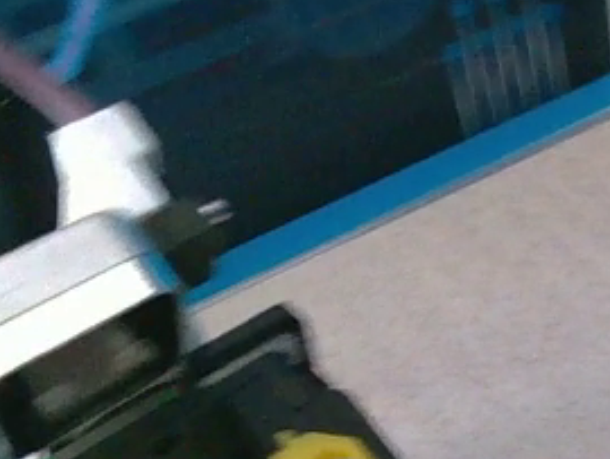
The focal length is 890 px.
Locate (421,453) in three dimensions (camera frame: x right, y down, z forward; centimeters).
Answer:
(7.8, 15.2, 58.9)

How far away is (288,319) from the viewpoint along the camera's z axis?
0.248m

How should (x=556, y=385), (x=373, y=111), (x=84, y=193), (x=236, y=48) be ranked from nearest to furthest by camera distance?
(x=84, y=193), (x=556, y=385), (x=236, y=48), (x=373, y=111)

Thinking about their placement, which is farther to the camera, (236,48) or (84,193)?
(236,48)

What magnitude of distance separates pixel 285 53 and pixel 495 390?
0.373 metres

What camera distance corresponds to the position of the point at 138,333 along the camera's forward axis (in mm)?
183

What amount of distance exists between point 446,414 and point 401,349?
3.27 inches

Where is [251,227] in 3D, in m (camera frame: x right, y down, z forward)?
(-0.048, -0.001, 0.885)

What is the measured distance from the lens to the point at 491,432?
1.907 feet

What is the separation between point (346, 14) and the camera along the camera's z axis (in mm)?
823

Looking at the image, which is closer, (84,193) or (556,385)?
(84,193)

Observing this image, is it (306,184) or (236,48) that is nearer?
(236,48)

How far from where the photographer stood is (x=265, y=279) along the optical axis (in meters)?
0.819

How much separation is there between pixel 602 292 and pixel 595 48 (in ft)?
1.222

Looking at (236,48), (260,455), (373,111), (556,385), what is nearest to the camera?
(260,455)

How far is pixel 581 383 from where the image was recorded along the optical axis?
590 millimetres

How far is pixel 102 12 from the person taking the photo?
2.488 ft

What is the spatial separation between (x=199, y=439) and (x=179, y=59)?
0.606 m

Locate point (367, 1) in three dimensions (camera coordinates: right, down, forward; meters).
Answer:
(0.059, -0.206, 0.824)

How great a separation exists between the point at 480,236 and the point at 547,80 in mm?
253

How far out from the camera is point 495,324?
66.8 cm

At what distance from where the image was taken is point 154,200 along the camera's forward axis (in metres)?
0.199

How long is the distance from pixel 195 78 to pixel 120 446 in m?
0.616
